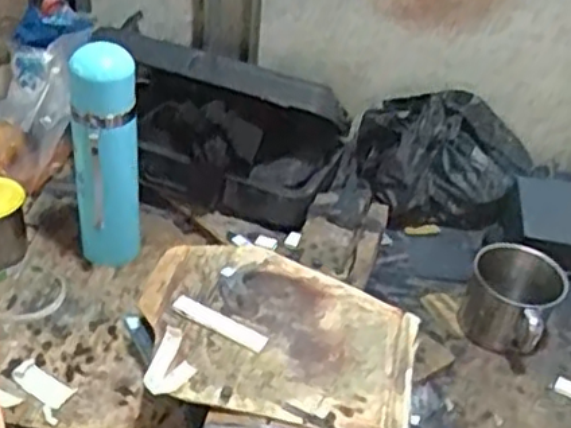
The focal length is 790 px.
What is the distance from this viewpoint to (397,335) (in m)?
0.698

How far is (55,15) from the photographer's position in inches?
37.89

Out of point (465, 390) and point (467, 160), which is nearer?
point (465, 390)

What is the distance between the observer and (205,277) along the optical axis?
737 millimetres

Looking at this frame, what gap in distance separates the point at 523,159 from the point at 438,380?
0.311 m

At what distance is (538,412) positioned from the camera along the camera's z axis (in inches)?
28.87

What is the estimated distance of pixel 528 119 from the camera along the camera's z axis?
1.079 metres

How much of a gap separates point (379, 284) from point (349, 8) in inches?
14.57

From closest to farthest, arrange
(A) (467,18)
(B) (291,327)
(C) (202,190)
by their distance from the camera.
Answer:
1. (B) (291,327)
2. (C) (202,190)
3. (A) (467,18)

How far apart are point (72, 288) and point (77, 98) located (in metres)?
0.203

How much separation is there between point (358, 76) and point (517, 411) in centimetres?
50.4

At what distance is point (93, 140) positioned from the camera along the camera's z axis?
0.730 meters

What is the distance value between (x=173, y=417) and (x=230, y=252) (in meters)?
0.170

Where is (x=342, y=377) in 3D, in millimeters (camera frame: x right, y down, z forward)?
(47, 137, 666)

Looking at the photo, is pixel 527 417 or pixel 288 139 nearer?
pixel 527 417

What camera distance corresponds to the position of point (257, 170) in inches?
33.27

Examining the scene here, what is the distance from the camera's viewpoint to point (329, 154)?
844 millimetres

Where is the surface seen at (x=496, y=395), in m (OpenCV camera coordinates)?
(0.188, 0.163, 0.730)

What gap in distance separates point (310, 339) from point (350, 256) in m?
0.144

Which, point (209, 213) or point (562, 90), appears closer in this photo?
point (209, 213)

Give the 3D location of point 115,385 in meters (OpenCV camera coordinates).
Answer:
(-0.154, 0.156, 0.702)

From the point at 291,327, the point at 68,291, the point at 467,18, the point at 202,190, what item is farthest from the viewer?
the point at 467,18

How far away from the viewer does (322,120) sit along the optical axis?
0.829m
